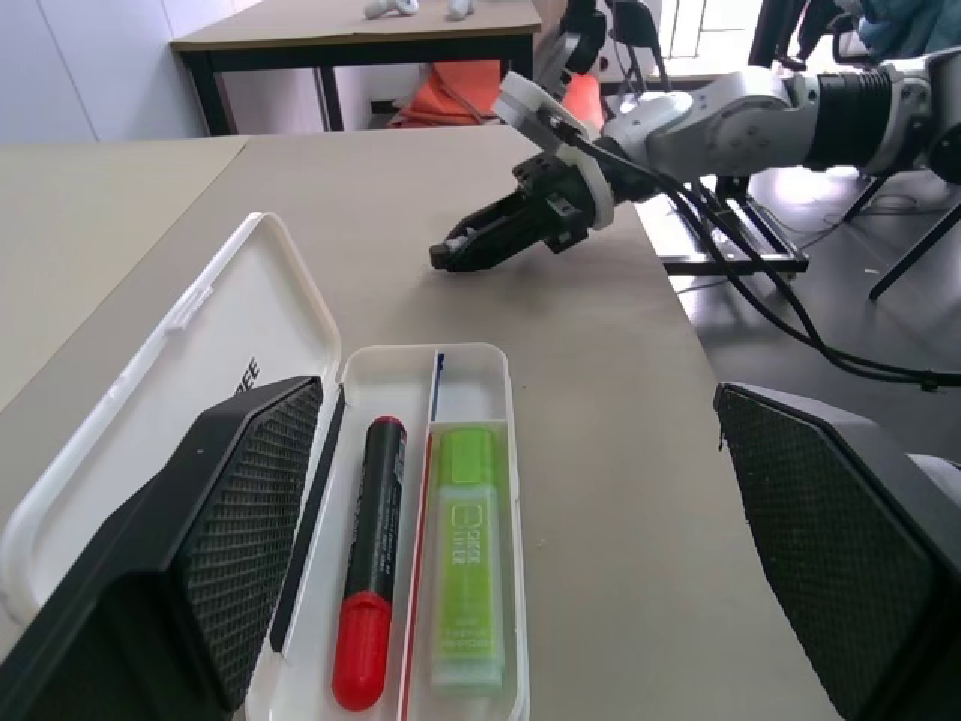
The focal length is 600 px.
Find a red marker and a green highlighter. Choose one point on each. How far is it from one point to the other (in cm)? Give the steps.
Red marker: at (368, 592), depth ~ 20.8 cm
Green highlighter: at (469, 615), depth ~ 20.1 cm
Difference across the image ~ 3.6 cm
Depth difference = 20.8 - 20.1 = 0.7 cm
Straight-line distance = sqrt(difference across the image**2 + depth difference**2) = sqrt(3.6**2 + 0.7**2) = 3.7 cm
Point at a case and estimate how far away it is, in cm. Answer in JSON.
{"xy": [251, 323], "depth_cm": 22.9}
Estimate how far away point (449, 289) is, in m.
0.396
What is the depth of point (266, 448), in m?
0.078
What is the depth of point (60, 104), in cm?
81.7
